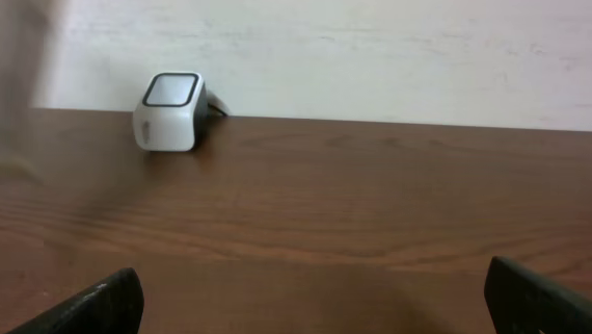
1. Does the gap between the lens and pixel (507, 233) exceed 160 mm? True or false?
True
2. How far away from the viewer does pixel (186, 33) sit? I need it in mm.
547 mm or so.
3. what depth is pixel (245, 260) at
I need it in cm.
Roughly 31.7 cm.
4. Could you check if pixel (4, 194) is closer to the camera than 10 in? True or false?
False
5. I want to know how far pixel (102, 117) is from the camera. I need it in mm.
Maybe 607 mm.
